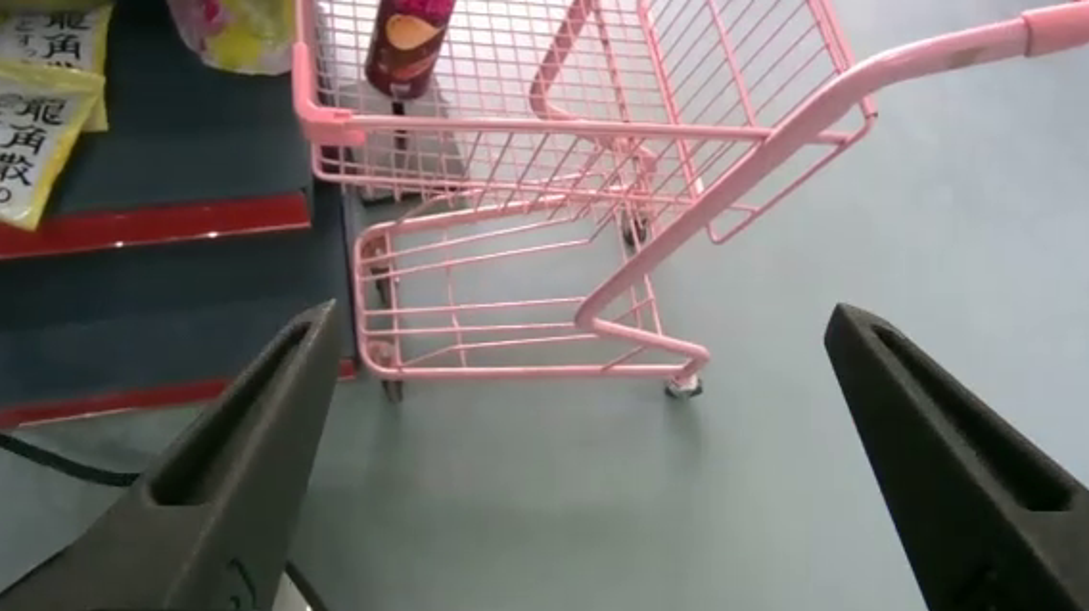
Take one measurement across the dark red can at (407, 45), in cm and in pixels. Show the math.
True size ≈ 6.2 cm
Edges: (373, 37), (438, 53)
Size in the image = √((438 - 373)² + (53 - 37)²) = 67 px
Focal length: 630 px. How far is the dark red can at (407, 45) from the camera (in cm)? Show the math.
Depth = focal length × true size / size in the image = 630 × 6.2 / 67 = 58.3 cm
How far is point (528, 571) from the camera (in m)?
1.126
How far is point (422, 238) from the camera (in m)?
1.277
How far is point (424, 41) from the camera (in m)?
0.574
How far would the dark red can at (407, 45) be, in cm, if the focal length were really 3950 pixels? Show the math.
Depth = focal length × true size / size in the image = 3950 × 6.2 / 67 = 365.5 cm
